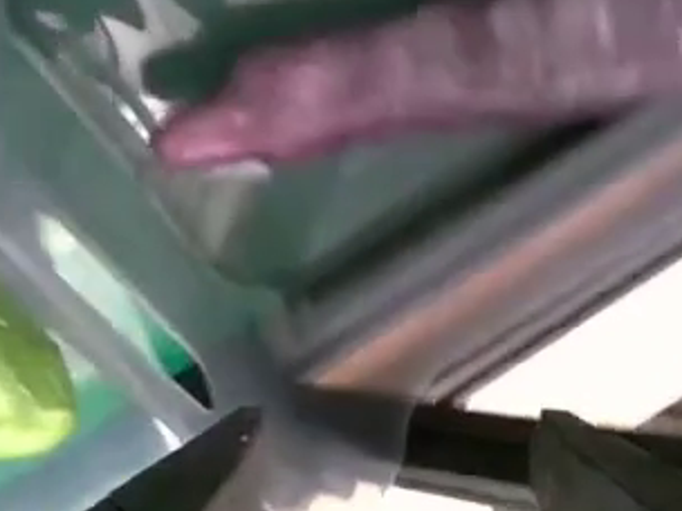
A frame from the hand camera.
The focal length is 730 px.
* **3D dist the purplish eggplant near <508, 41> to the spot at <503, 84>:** 10 mm.
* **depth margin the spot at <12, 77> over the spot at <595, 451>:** 83 mm.
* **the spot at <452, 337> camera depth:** 206 mm.
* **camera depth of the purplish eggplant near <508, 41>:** 169 mm.
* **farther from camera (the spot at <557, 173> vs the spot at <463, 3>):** The spot at <557, 173>.
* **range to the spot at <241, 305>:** 217 mm.
